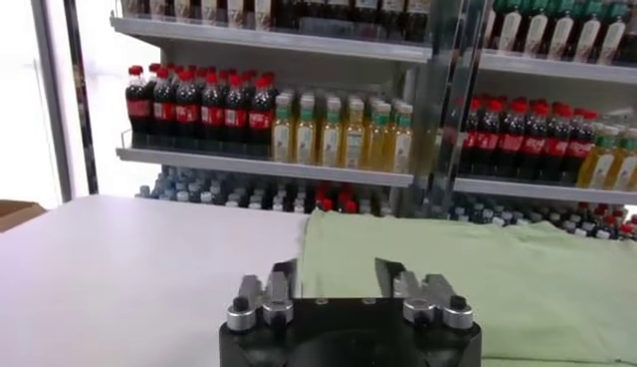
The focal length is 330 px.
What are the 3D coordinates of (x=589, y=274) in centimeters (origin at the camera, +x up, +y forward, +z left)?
(-10.7, 39.1, -32.5)

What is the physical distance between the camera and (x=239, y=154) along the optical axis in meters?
1.00

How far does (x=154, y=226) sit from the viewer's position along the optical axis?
1.299 ft

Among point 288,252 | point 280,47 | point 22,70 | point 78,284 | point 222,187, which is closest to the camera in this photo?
point 78,284

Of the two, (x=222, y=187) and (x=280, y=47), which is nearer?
(x=280, y=47)

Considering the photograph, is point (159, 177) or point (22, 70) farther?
point (22, 70)

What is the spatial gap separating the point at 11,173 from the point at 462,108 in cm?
220.2

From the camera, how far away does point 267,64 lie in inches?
48.65

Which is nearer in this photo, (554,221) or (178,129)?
(178,129)

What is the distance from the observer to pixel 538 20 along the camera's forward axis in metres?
0.92

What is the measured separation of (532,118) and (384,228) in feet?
2.66

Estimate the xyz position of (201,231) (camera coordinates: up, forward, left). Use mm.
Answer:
(-55, 397, 146)

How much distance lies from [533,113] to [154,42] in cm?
127.0

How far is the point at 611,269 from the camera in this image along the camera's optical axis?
407mm

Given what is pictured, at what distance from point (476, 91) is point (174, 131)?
43.34 inches

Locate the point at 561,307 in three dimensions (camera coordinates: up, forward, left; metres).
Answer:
(-0.122, 0.325, -0.242)

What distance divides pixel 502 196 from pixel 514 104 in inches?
16.03

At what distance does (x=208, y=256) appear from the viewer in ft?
1.15

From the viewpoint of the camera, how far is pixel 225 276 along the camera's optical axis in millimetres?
321

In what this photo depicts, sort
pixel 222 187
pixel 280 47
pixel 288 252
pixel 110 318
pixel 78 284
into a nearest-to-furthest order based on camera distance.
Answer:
pixel 110 318 < pixel 78 284 < pixel 288 252 < pixel 280 47 < pixel 222 187

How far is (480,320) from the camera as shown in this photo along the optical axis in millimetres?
295

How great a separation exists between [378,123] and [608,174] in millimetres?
746

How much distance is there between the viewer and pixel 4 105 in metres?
1.61
